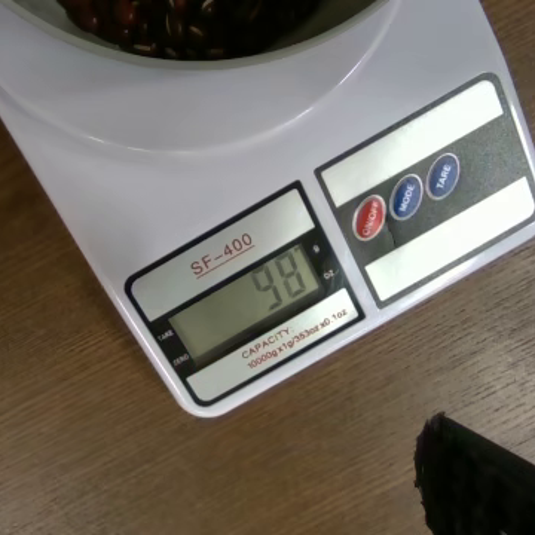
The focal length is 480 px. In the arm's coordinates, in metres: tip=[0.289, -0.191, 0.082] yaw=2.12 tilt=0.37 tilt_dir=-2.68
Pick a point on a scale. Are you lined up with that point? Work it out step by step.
Scale: pixel (286, 186)
Going straight down, the gripper lands at: (190, 347)
Error right in the picture ≈ 0.031 m
Error up in the picture ≈ 0.055 m
Picture right, in the arm's axes = (cos(yaw), sin(yaw)) = (cos(2.12), sin(2.12)) = (-0.522, 0.853)
Picture up, in the arm's axes = (-sin(yaw), cos(yaw)) = (-0.853, -0.522)
Move = error right × picture right + error up × picture up = 0.031 × (-0.522, 0.853) + 0.055 × (-0.853, -0.522) = (-0.063, -0.002) m
Goal = tip + move = (0.289, -0.191) + (-0.063, -0.002) = (0.226, -0.193) m
Distance to move = √((-0.063)² + (-0.002)²) = 0.063 m
Lined up (within 0.02 m)? 0.063 ≥ 0.02, so no
